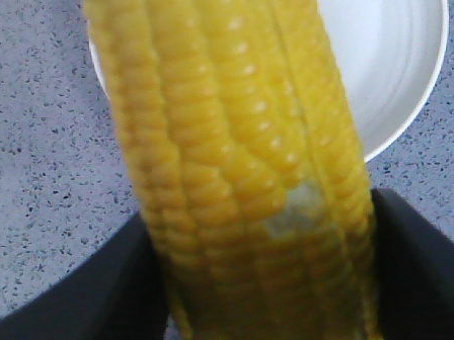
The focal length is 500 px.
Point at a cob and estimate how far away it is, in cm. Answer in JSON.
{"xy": [239, 144], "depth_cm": 8.4}
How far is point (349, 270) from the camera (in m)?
0.094
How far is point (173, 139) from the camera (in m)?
0.084
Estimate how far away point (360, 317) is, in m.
0.090
